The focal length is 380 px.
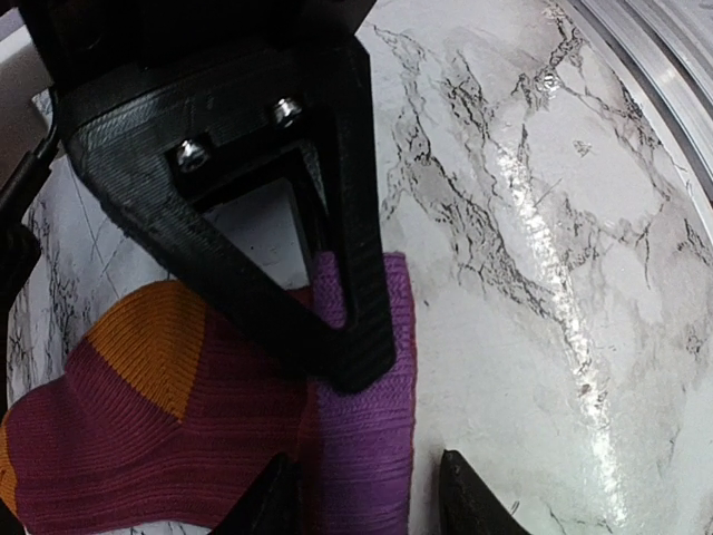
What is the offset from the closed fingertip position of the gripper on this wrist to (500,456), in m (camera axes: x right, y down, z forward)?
(0.038, -0.002, 0.000)

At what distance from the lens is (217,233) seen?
0.066m

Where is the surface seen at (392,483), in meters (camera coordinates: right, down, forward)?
(0.007, 0.050, 0.081)

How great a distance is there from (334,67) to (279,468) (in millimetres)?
93

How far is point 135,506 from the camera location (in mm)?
104

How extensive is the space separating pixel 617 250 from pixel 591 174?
0.089ft

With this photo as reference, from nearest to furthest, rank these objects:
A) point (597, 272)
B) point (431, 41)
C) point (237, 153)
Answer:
1. point (237, 153)
2. point (597, 272)
3. point (431, 41)

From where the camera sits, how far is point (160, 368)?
0.111 metres

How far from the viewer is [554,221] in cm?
10.6

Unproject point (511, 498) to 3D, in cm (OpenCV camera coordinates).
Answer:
(4.2, 6.4, 8.9)

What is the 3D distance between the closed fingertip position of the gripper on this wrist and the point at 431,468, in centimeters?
1.9

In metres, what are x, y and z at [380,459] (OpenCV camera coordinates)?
(0.004, 0.043, 0.081)

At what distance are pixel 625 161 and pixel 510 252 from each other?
2.25 inches

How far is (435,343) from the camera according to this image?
0.346ft

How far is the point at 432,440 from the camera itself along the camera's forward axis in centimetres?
9.9

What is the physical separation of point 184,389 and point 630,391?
5.51 inches

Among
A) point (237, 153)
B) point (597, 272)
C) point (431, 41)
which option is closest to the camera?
point (237, 153)

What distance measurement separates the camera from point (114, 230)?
0.147 metres

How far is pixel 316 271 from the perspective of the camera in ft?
0.293

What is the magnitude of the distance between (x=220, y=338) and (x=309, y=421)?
4.1 cm

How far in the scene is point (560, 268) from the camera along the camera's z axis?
0.102m

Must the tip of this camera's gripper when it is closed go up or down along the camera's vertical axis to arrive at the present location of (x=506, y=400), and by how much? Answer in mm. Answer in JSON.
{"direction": "up", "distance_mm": 18}

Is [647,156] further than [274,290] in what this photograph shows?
Yes

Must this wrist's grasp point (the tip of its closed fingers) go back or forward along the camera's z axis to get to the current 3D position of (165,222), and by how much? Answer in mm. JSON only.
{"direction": "back", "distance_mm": 33}

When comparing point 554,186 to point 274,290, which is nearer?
point 274,290

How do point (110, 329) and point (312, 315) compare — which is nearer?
point (312, 315)

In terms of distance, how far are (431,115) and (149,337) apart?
124 mm
